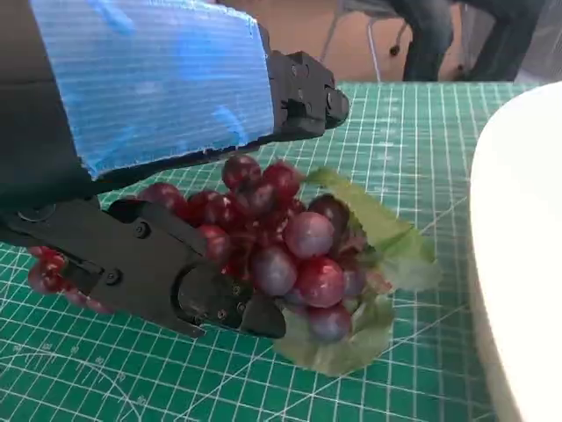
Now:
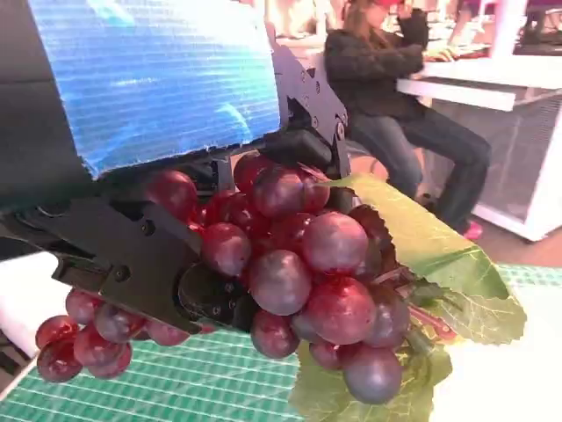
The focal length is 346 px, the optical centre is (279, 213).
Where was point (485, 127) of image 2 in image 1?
out of view
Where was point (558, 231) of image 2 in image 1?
out of view
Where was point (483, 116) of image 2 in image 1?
out of view
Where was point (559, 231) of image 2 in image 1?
out of view
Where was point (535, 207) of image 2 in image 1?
out of view
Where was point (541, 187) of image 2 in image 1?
out of view
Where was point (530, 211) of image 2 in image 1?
out of view
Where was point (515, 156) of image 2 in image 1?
out of view
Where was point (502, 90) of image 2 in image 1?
out of view
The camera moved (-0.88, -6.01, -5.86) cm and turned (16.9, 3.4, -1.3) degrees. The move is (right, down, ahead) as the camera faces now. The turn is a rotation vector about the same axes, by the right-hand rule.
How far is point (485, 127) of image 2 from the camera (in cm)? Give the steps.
Same point in image 1: out of view, so can't triangulate
Depth ~ 162.0 cm
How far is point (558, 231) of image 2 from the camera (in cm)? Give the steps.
Same point in image 1: out of view, so can't triangulate
Depth ~ 164.7 cm
